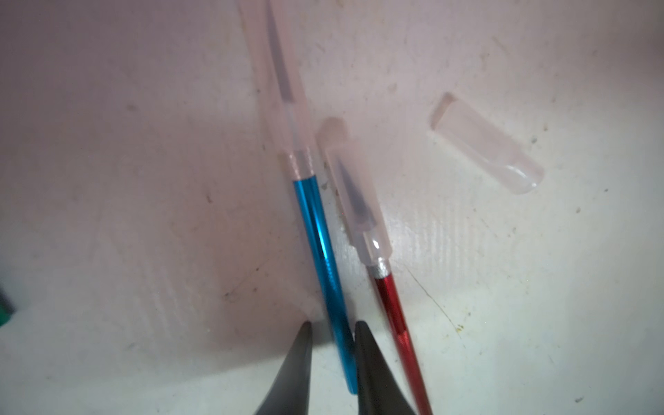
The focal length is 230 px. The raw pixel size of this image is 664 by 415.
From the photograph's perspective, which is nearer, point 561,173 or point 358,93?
point 358,93

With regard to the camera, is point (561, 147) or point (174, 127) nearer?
point (174, 127)

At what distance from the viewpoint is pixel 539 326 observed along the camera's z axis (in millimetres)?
122

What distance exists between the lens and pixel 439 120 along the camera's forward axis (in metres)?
0.081

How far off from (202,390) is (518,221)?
0.482 ft

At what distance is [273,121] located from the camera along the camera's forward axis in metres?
0.072

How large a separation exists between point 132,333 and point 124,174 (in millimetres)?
53

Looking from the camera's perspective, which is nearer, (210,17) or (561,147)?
(210,17)

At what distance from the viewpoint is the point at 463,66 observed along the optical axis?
0.077m

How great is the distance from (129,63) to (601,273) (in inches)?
8.35

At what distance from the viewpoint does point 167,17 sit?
6.0cm

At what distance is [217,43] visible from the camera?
0.064 m

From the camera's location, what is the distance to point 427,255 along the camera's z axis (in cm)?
9.6

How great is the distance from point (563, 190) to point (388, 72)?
9.2cm

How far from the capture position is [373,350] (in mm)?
76

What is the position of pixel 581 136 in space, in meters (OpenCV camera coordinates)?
(0.101, -0.026, 0.094)

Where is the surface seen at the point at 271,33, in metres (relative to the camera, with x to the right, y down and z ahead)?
(-0.017, -0.045, 0.065)

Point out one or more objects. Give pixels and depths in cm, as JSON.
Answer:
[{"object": "red-handled knife", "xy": [396, 316], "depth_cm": 9.7}, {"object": "blue-handled carving knife", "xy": [319, 245], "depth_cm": 8.2}, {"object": "loose cap", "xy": [484, 144], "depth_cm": 8.7}]
